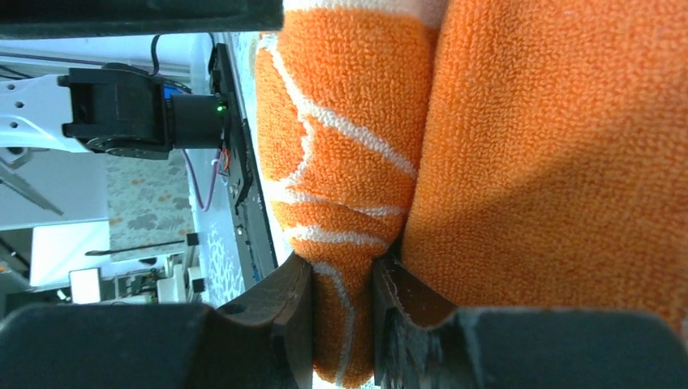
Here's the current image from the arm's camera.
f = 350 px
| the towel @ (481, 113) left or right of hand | Right |
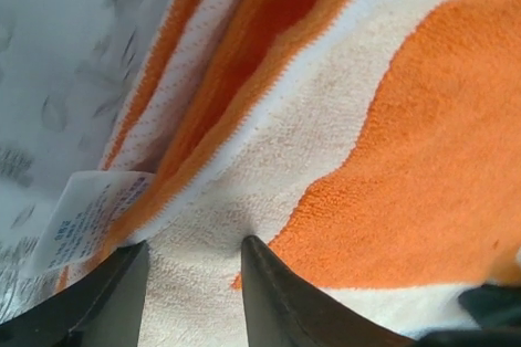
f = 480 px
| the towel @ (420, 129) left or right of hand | Right |
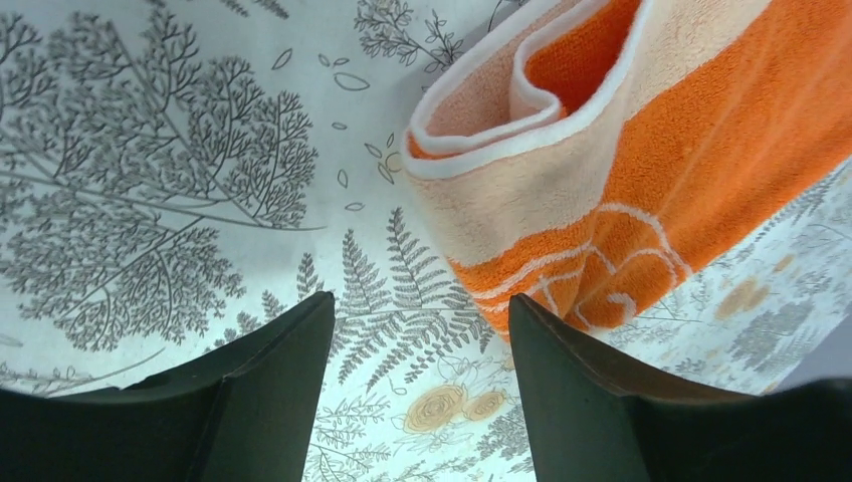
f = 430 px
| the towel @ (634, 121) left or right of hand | Right |
